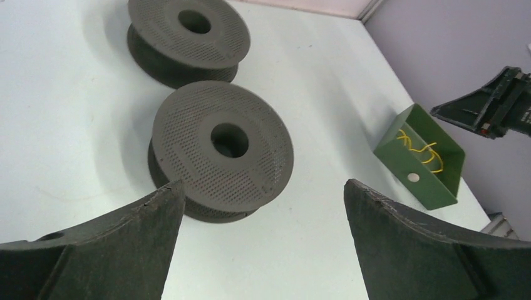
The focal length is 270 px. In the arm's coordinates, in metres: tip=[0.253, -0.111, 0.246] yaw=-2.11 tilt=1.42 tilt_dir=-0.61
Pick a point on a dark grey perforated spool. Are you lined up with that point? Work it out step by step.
Dark grey perforated spool: pixel (225, 187)
Where the gripper would land if lowered vertically: (187, 253)
Gap right in the picture ≈ 0.025 m
Gap up in the picture ≈ 0.071 m
Picture right, in the arm's axes = (cos(yaw), sin(yaw)) = (cos(-2.11), sin(-2.11)) = (-0.513, -0.858)
Picture up, in the arm's axes = (-sin(yaw), cos(yaw)) = (0.858, -0.513)
Move = gap right × picture right + gap up × picture up = 0.025 × (-0.513, -0.858) + 0.071 × (0.858, -0.513) = (0.048, -0.058) m
New position = tip + move = (0.253, -0.111) + (0.048, -0.058) = (0.301, -0.169) m
Distance to move = √(0.048² + (-0.058)²) = 0.075 m
Lined up (within 0.02 m)? 0.075 ≥ 0.02, so no
